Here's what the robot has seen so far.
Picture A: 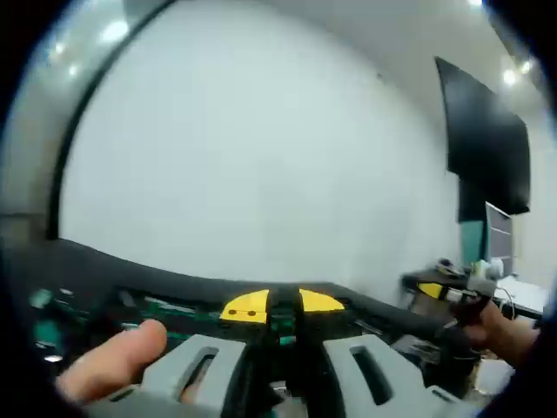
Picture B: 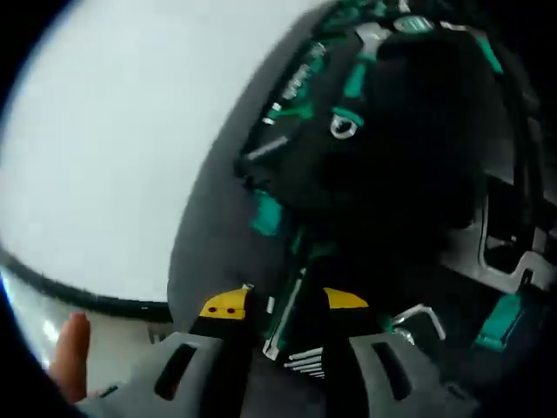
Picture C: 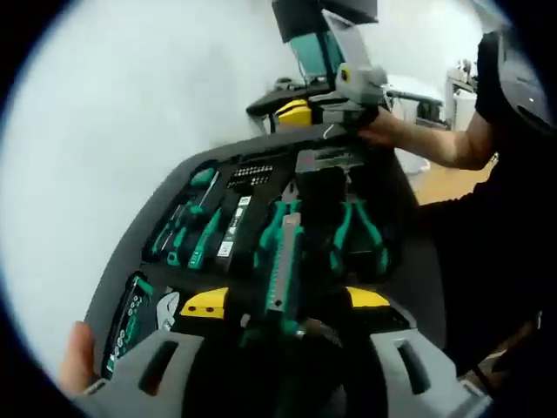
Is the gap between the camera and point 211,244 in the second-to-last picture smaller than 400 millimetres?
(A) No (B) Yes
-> (B) Yes
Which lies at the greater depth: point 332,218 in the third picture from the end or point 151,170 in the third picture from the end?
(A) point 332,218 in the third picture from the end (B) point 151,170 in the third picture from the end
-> (A) point 332,218 in the third picture from the end
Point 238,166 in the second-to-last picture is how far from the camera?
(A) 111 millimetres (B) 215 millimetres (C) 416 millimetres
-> (B) 215 millimetres
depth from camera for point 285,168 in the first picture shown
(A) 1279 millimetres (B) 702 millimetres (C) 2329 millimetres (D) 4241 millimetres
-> (B) 702 millimetres
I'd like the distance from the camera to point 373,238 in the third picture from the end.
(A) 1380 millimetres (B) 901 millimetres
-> (B) 901 millimetres
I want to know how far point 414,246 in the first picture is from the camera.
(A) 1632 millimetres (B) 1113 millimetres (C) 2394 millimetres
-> (B) 1113 millimetres
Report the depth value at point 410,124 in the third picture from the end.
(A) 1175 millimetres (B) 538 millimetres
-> (A) 1175 millimetres
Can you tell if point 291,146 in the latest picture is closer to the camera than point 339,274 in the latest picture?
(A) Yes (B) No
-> (B) No
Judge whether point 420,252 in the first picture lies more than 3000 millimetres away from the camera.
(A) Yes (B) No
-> (B) No
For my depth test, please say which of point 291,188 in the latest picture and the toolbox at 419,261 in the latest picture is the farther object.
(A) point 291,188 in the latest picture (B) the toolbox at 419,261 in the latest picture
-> (A) point 291,188 in the latest picture
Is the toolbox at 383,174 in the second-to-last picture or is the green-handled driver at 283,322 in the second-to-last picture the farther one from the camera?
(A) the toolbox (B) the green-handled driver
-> (B) the green-handled driver
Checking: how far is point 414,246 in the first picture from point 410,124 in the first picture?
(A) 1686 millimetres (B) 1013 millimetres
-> (B) 1013 millimetres
